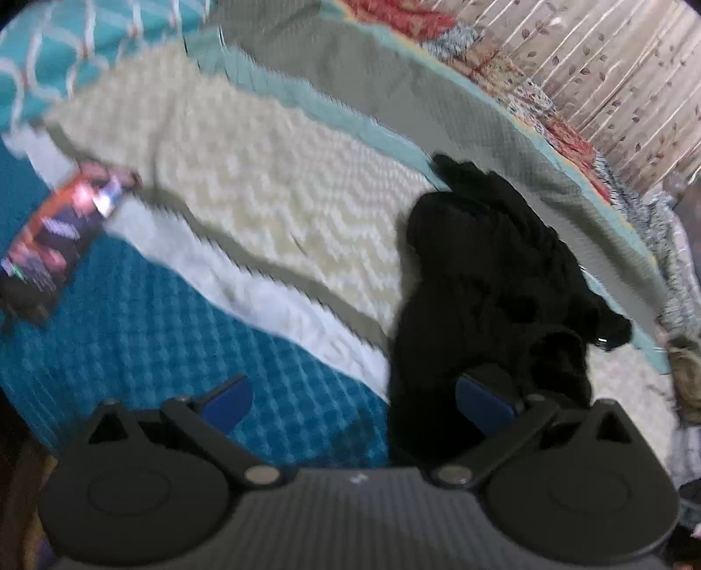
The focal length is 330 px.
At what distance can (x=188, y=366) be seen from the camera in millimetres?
172

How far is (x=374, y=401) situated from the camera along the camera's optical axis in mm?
213

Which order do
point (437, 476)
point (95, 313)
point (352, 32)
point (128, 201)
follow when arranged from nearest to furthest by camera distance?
point (437, 476) < point (95, 313) < point (128, 201) < point (352, 32)

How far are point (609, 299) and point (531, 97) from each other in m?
0.698

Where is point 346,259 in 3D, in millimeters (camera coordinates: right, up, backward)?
(-10, 33, -273)

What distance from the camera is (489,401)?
10.7cm

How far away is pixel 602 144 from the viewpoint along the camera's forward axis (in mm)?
1040

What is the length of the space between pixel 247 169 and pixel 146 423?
0.891 ft

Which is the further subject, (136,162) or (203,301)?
(136,162)

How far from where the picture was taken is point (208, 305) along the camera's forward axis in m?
0.200

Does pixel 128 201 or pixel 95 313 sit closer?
pixel 95 313

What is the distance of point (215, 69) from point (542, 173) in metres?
0.649

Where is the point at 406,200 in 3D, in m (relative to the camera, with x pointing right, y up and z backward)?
(0.058, 0.118, -0.372)

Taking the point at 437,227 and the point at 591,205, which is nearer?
the point at 437,227

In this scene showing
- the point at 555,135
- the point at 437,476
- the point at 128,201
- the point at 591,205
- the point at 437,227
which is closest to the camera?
the point at 437,476

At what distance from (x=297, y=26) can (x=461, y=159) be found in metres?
0.423

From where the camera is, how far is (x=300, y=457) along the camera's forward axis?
17.4 centimetres

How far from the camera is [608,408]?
0.246 feet

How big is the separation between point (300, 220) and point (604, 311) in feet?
1.519

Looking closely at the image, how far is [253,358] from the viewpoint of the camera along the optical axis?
0.195 meters

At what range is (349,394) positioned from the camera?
207 millimetres

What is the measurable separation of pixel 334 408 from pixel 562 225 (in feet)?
2.095

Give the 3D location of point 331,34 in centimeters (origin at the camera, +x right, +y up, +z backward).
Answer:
(-5.4, 52.7, -48.9)
